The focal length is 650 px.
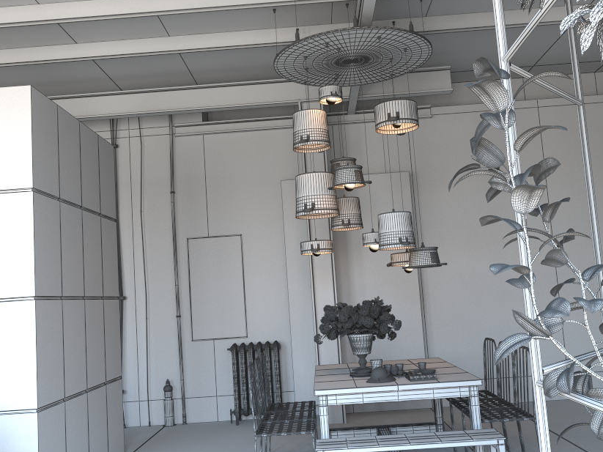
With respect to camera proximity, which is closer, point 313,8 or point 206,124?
point 313,8

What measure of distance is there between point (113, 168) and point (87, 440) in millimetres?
2815

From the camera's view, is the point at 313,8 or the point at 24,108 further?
the point at 313,8

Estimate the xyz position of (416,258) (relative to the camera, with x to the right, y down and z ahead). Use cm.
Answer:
(99, 28, 560)

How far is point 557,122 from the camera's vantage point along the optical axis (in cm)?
853

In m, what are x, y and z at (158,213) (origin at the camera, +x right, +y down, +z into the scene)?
(-1.88, -0.16, 8.55)

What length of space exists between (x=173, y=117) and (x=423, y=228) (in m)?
3.62

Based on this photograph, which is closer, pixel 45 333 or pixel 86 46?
pixel 45 333

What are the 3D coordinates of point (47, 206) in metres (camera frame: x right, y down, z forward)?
(-2.02, -0.15, 5.18)

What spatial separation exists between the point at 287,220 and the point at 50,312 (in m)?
3.77

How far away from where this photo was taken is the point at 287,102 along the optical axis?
7957 millimetres

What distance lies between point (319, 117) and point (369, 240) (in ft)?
3.88

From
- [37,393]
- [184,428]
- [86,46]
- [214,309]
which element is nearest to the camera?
[37,393]

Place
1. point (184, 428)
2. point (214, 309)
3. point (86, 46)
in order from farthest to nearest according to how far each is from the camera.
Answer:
point (214, 309) > point (184, 428) > point (86, 46)

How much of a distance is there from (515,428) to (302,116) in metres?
3.87

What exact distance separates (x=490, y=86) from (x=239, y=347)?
668cm

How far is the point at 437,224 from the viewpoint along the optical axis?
27.7 feet

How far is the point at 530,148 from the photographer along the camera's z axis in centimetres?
850

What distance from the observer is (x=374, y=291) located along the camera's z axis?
8188mm

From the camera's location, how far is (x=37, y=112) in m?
5.10

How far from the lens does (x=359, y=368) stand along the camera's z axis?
5.85 meters

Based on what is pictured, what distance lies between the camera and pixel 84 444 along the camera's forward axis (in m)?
5.60

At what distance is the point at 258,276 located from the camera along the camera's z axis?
8425mm
